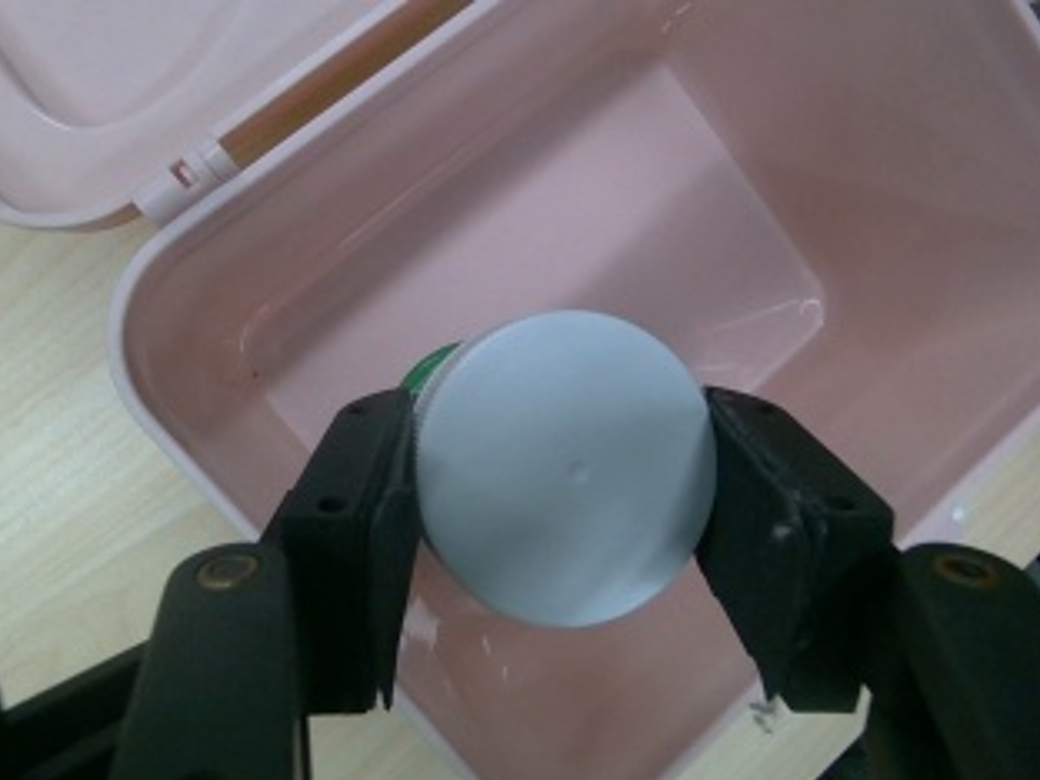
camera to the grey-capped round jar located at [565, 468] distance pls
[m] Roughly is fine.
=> 0.09 m
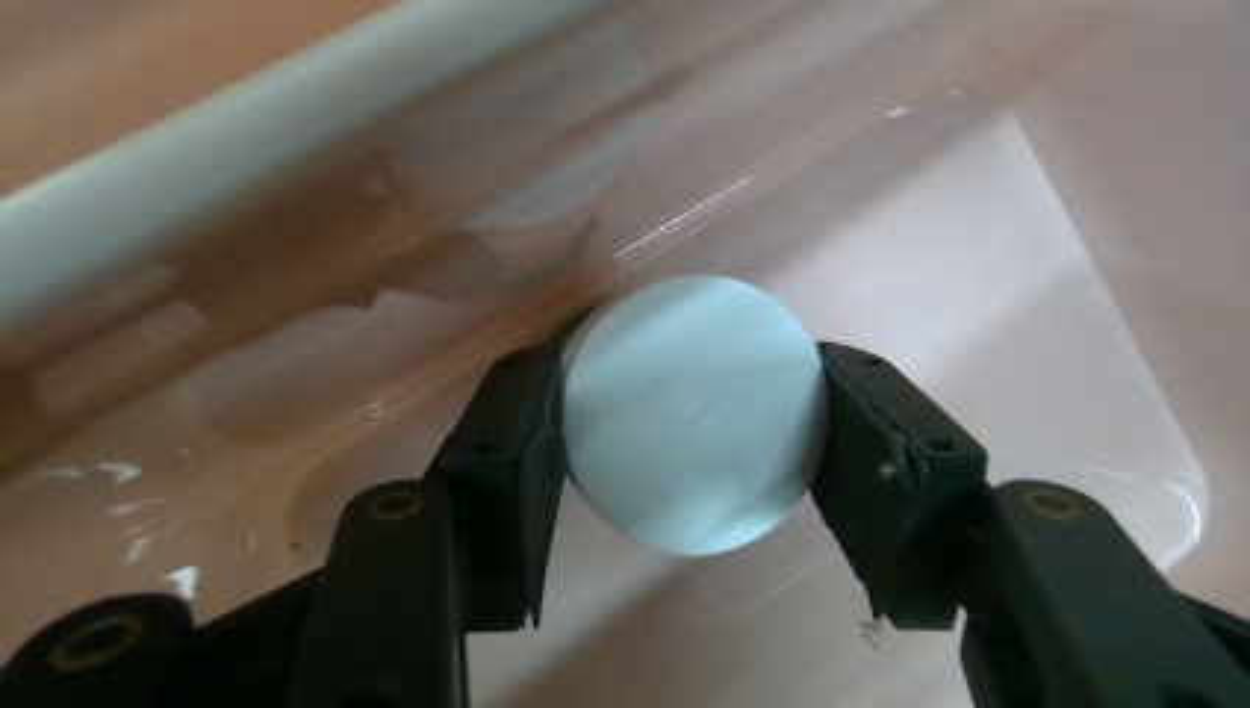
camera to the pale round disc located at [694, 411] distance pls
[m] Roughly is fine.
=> 0.09 m
